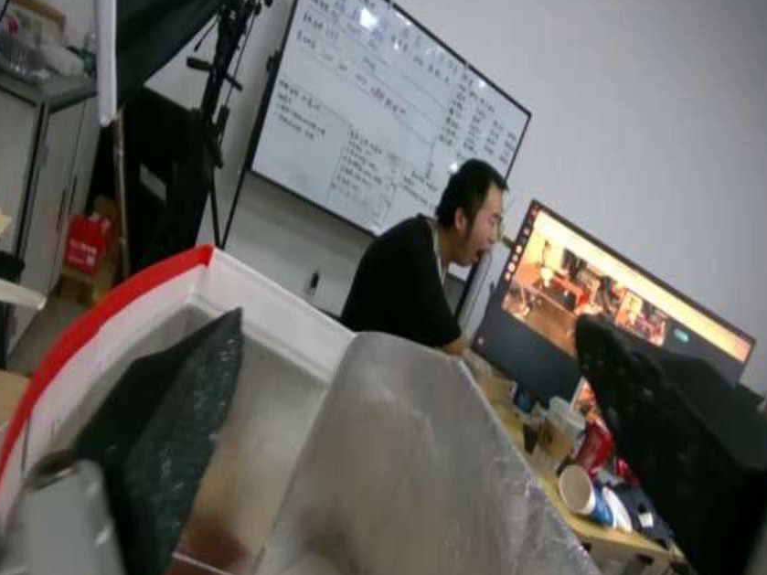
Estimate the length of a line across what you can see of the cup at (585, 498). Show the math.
Physical size ≈ 8.3 cm
Endpoints: (571, 510), (598, 489)
Size in the image = √((598 - 571)² + (510 - 489)²) = 34 px
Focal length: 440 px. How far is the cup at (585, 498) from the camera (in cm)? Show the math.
Distance = focal length · physical size / size in the image = 440 · 8.3 / 34 = 107.4 cm
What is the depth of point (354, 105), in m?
2.31
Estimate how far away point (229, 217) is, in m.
2.33
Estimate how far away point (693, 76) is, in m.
3.00
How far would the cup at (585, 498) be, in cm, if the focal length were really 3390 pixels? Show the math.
Distance = focal length · physical size / size in the image = 3390 · 8.3 / 34 = 827.6 cm
